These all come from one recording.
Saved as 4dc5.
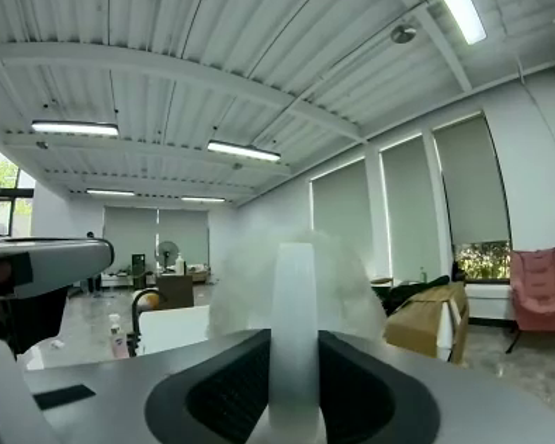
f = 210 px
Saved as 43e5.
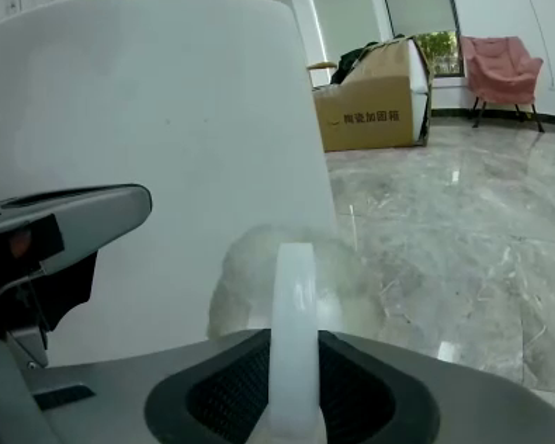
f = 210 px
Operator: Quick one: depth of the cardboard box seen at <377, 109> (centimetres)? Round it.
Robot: 110 cm
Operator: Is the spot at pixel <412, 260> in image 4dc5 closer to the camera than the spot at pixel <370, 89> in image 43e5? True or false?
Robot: False
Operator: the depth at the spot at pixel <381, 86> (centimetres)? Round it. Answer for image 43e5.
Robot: 100 cm
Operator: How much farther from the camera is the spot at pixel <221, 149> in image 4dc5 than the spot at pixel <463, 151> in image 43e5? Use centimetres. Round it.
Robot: 212 cm
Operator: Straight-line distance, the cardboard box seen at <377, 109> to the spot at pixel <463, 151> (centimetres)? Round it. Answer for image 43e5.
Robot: 56 cm
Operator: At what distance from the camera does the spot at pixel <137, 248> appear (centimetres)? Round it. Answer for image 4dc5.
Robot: 513 cm
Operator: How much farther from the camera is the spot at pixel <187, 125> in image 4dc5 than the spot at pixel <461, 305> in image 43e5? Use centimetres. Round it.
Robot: 265 cm
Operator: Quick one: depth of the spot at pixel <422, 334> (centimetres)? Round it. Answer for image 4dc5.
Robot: 112 cm
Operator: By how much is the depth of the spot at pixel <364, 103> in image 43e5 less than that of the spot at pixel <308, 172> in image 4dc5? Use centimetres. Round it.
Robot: 349 cm
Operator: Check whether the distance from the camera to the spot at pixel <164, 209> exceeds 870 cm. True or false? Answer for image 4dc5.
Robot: False
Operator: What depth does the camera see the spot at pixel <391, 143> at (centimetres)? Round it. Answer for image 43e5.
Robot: 119 cm
